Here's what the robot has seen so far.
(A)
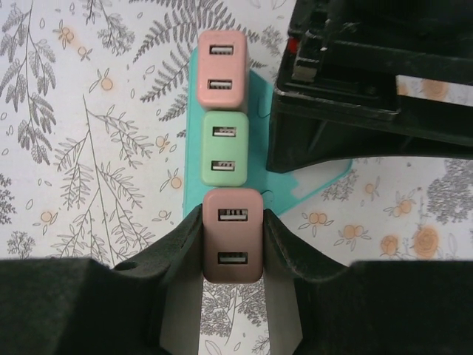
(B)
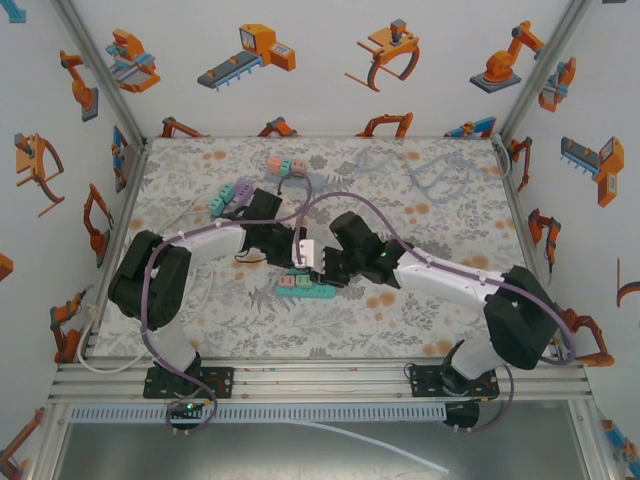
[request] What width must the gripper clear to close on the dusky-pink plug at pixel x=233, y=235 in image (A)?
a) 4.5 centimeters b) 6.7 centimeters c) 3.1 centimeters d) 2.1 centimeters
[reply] d)
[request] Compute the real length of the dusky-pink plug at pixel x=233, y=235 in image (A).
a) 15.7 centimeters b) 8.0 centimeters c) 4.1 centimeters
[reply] c)
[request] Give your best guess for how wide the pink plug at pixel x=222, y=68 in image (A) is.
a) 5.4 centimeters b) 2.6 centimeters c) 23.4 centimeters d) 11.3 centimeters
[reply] b)
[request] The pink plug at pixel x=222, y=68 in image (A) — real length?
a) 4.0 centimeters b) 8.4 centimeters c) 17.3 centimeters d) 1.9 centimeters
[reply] a)
